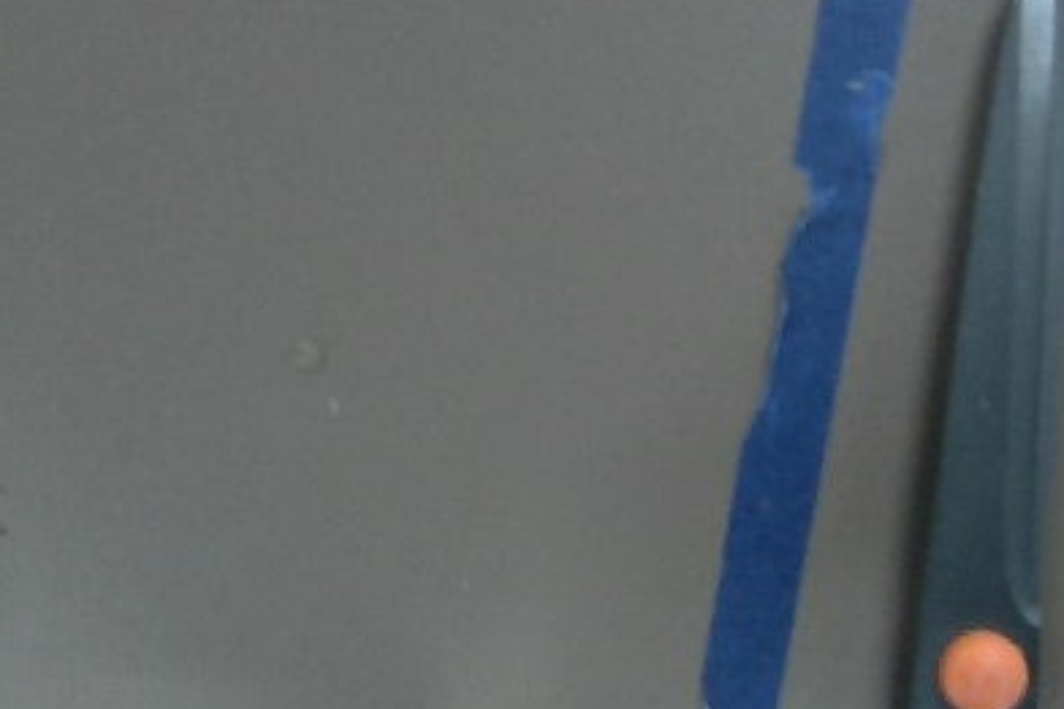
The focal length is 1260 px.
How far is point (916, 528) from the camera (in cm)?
15.1
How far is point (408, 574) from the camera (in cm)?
15.1
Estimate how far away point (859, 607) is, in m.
0.152
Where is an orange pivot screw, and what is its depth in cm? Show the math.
Pixel: (986, 675)
Endpoints: (940, 675), (1030, 675)
Size in pixels = 1030 − 940 = 90 px
Physical size ≈ 1.1 cm
Distance from the camera = focal length × physical size / size in pixels = 1260 × 1.1 / 90 = 15.4 cm
